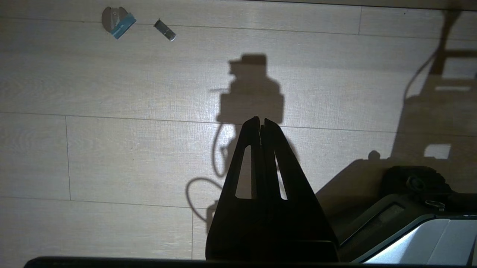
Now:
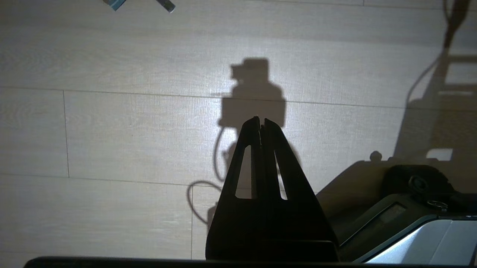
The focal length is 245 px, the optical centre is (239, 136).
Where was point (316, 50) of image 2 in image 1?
[314, 77]
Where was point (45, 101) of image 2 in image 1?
[47, 126]
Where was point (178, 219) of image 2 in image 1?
[179, 240]
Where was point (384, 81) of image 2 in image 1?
[379, 107]
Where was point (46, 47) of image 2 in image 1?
[49, 74]
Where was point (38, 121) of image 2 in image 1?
[40, 145]
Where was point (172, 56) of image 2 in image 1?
[173, 83]
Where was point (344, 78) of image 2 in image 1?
[340, 104]
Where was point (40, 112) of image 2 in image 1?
[43, 137]
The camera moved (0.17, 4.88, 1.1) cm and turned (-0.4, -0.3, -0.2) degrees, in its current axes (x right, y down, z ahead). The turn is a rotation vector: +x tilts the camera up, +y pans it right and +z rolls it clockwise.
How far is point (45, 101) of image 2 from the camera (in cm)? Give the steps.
Same point in image 1: (47, 126)
Lens distortion: small
With the camera's turn undone = (47, 126) rotated by (0.4, 0.3, 0.2) degrees = (49, 124)
Disparity in y = 124 - 101 = 23 px
Pixels from centre = 124 - 136 = -12 px
Depth = (focal length * move down - pixels from centre * move ahead) / disparity = (245 * 4.88 - (-12) * 1.1) / 23 = (1195.6 - (-13.2)) / 23 = 1208.8 / 23 = 52.6 cm
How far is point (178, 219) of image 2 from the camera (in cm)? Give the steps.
Same point in image 1: (179, 240)
Lens distortion: small
With the camera's turn undone = (179, 240) rotated by (0.4, 0.3, 0.2) degrees = (180, 238)
Disparity in y = 238 - 219 = 19 px
Pixels from centre = 238 - 136 = 102 px
Depth = (focal length * move down - pixels from centre * move ahead) / disparity = (245 * 4.88 - 102 * 1.1) / 19 = (1195.6 - 112.2) / 19 = 1083.4 / 19 = 57.0 cm
